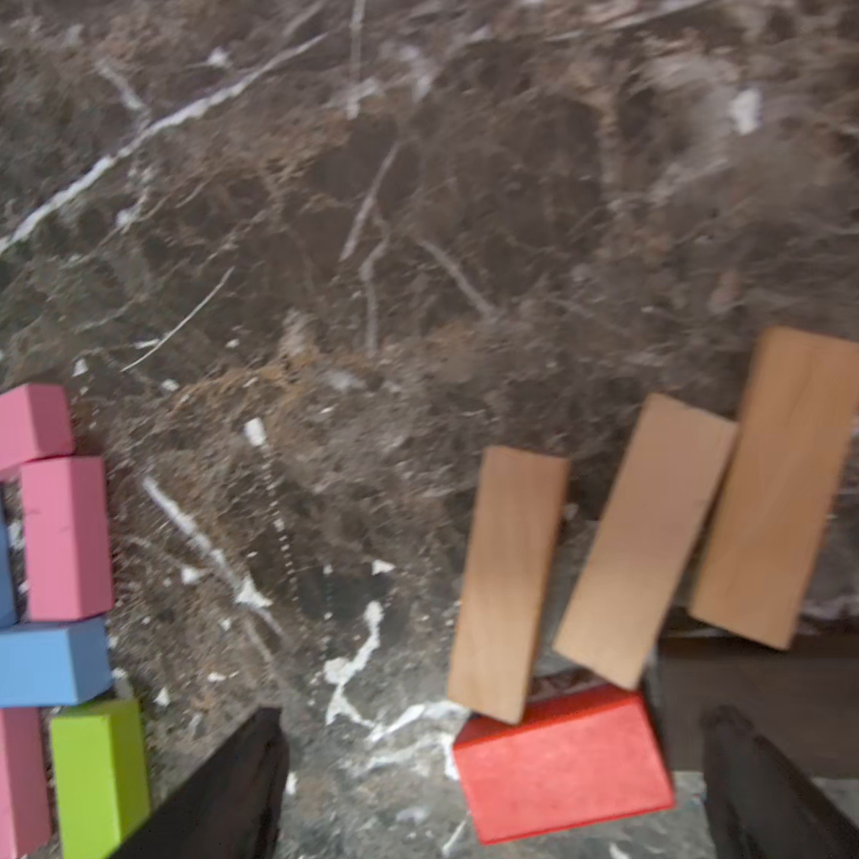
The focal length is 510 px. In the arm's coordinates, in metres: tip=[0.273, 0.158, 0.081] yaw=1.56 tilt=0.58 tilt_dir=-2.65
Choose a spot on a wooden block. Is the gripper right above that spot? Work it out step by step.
Wooden block: at (508, 580)
Going straight down, the gripper lands at: (553, 642)
Gap right in the image ≈ -0.014 m
Gap up in the image ≈ 0.016 m
Image right, in the arm's axes = (cos(yaw), sin(yaw)) = (cos(1.56), sin(1.56)) = (0.011, 1.000)
Image up, in the arm's axes = (-sin(yaw), cos(yaw)) = (-1.000, 0.011)
Move = gap right × image right + gap up × image up = -0.014 × (0.011, 1.000) + 0.016 × (-1.000, 0.011) = (-0.016, -0.014) m
New position = tip + move = (0.273, 0.158) + (-0.016, -0.014) = (0.257, 0.144) m
Length of the move = √((-0.016)² + (-0.014)²) = 0.021 m
Lined up (within 0.02 m)? 0.021 ≥ 0.02, so no
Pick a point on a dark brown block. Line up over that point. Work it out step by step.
Dark brown block: at (817, 709)
Going straight down, the gripper lands at: (553, 642)
Gap right in the image ≈ 0.067 m
Gap up in the image ≈ -0.009 m
Image right, in the arm's axes = (cos(yaw), sin(yaw)) = (cos(1.56), sin(1.56)) = (0.011, 1.000)
Image up, in the arm's axes = (-sin(yaw), cos(yaw)) = (-1.000, 0.011)
Move = gap right × image right + gap up × image up = 0.067 × (0.011, 1.000) + (-0.009) × (-1.000, 0.011) = (0.010, 0.067) m
New position = tip + move = (0.273, 0.158) + (0.010, 0.067) = (0.283, 0.225) m
Length of the move = √(0.010² + 0.067²) = 0.068 m
Lined up before moving (within 0.02 m)? 0.068 ≥ 0.02, so no
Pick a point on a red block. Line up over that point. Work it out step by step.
Red block: at (559, 771)
Going straight down, the gripper lands at: (553, 642)
Gap right in the image ≈ 0.001 m
Gap up in the image ≈ -0.035 m
Image right, in the arm's axes = (cos(yaw), sin(yaw)) = (cos(1.56), sin(1.56)) = (0.011, 1.000)
Image up, in the arm's axes = (-sin(yaw), cos(yaw)) = (-1.000, 0.011)
Move = gap right × image right + gap up × image up = 0.001 × (0.011, 1.000) + (-0.035) × (-1.000, 0.011) = (0.035, 0.001) m
New position = tip + move = (0.273, 0.158) + (0.035, 0.001) = (0.308, 0.159) m
Length of the move = √(0.035² + 0.001²) = 0.035 m
Lined up before moving (within 0.02 m)? 0.035 ≥ 0.02, so no
